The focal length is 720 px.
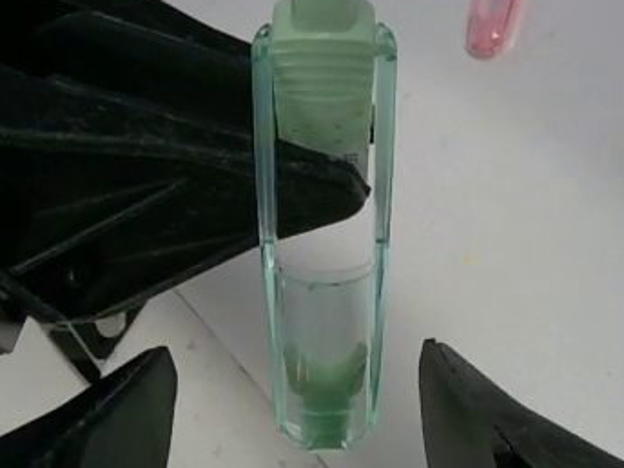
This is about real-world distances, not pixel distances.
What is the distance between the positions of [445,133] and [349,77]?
0.264m

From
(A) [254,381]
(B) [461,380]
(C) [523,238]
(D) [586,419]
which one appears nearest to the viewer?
(B) [461,380]

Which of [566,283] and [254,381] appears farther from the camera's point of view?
[254,381]

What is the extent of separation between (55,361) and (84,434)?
18.85 inches

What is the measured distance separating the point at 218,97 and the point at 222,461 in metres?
0.339

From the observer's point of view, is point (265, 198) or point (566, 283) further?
point (566, 283)

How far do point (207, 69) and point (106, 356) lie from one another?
1.284ft

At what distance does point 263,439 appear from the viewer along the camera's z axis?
0.431 m

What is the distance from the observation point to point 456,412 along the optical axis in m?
0.108

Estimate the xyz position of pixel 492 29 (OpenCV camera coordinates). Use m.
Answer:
(0.093, -0.105, 0.373)

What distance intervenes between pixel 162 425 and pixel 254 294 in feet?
1.020

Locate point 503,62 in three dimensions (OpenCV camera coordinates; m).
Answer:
(0.099, -0.089, 0.374)

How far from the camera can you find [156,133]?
14.4cm

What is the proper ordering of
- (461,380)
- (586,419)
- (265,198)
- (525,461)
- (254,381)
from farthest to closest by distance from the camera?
(254,381)
(586,419)
(265,198)
(461,380)
(525,461)

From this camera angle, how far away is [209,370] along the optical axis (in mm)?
458

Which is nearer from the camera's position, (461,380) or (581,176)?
(461,380)

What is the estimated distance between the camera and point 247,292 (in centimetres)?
44.9

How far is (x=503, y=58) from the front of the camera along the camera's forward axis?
0.374 meters

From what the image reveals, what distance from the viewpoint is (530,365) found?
351 millimetres

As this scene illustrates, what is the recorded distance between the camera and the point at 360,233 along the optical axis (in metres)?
0.396

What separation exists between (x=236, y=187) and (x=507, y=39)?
26.1 cm

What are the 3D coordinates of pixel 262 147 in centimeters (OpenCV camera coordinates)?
(-1.0, -1.7, 14.5)

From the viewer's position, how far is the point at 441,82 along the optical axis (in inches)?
15.41
